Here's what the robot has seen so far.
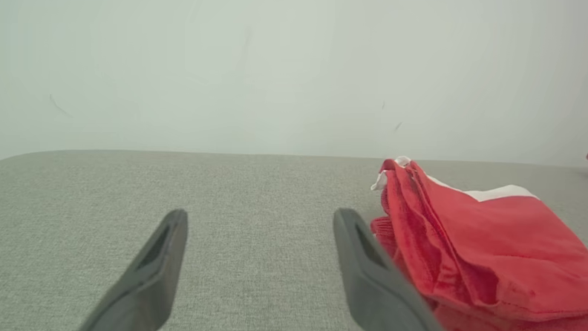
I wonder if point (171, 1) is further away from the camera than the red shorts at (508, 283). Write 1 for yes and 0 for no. 1
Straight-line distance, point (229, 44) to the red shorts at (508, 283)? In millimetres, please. 520
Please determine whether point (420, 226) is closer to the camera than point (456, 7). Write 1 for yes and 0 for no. 1
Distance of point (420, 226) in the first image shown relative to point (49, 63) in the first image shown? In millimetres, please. 614
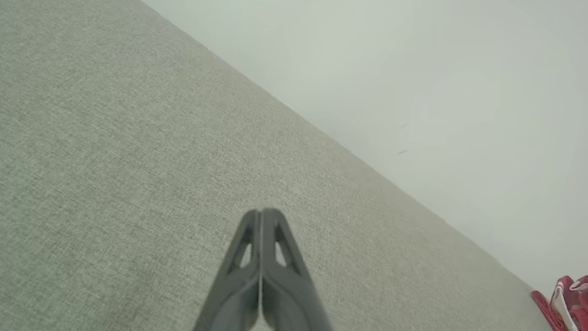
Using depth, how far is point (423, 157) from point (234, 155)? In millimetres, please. 476
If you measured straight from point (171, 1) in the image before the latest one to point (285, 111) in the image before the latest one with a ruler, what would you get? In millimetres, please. 247
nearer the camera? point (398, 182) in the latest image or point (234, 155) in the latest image point (234, 155) in the latest image
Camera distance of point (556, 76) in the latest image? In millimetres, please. 597
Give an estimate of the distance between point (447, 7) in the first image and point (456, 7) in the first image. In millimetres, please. 14
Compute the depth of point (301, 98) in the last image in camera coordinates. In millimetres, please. 623
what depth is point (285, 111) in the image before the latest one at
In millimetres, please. 644
